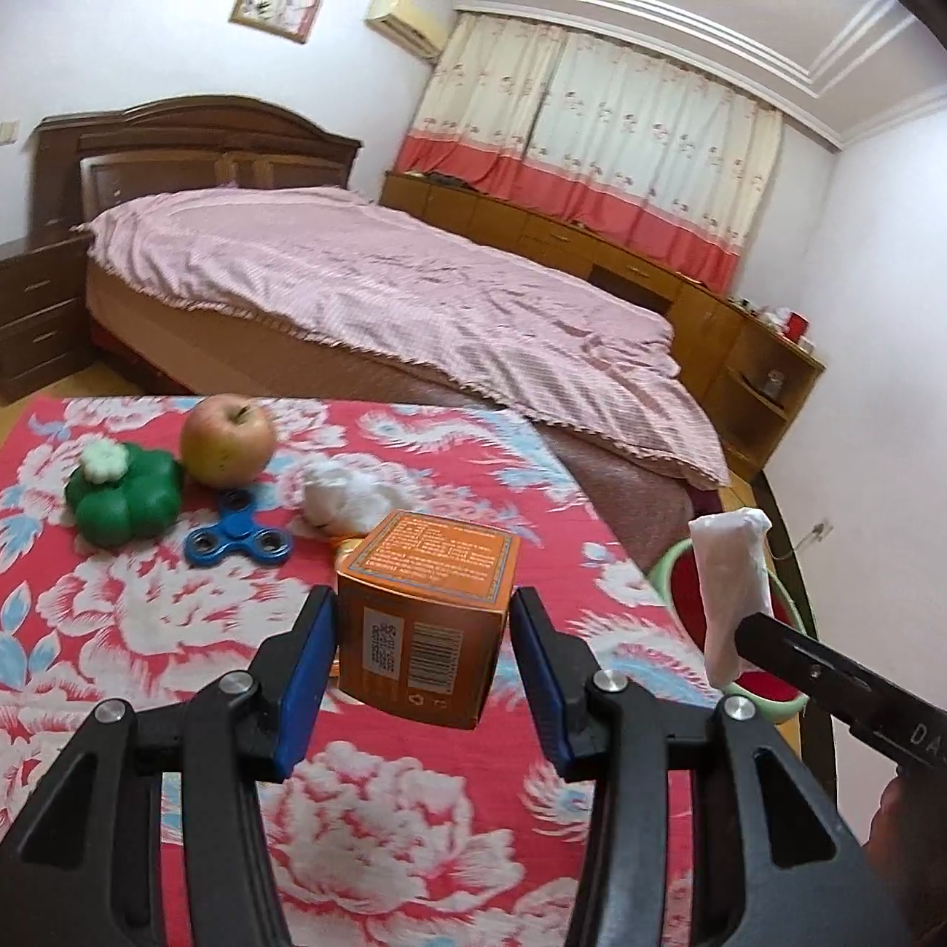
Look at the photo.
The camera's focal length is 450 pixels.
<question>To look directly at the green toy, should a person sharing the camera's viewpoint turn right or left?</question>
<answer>left</answer>
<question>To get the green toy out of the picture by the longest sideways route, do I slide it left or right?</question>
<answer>right</answer>
